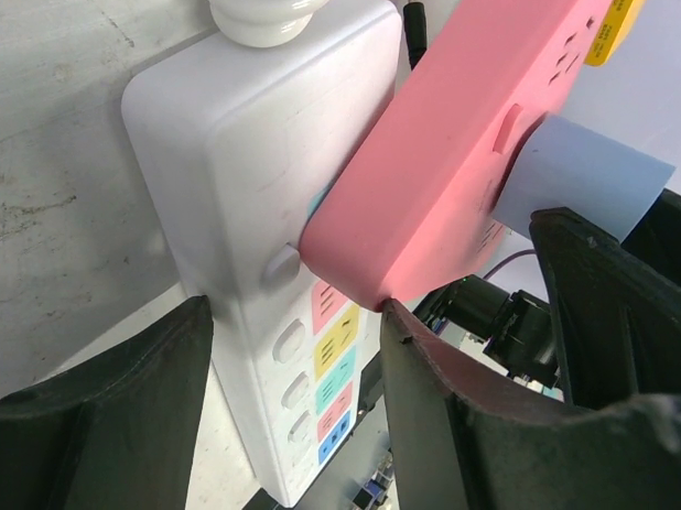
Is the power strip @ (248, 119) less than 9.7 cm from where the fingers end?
Yes.

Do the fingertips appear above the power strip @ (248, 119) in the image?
No.

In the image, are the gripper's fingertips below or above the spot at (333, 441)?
Above.

